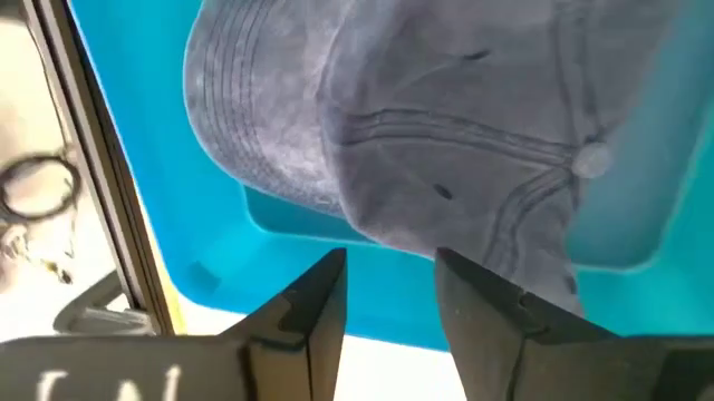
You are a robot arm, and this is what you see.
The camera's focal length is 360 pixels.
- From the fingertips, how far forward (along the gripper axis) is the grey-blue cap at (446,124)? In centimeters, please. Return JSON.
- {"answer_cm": 6.0}
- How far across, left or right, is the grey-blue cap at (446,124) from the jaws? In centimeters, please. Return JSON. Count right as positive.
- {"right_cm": 2.7}
